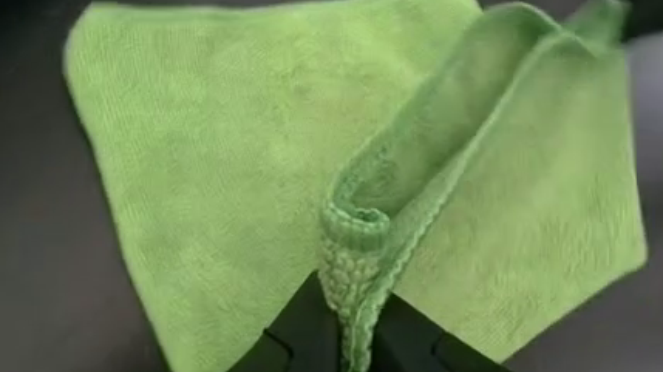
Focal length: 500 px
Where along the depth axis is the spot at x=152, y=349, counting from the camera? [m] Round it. ~0.16 metres
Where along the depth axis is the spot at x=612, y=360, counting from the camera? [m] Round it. ~0.23 metres
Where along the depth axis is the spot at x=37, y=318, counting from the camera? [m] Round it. ~0.15 metres
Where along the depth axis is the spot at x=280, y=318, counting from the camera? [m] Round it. ~0.08 metres
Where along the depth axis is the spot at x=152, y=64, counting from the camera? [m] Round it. ~0.20 metres
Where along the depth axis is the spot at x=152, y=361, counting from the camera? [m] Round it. ~0.16 metres
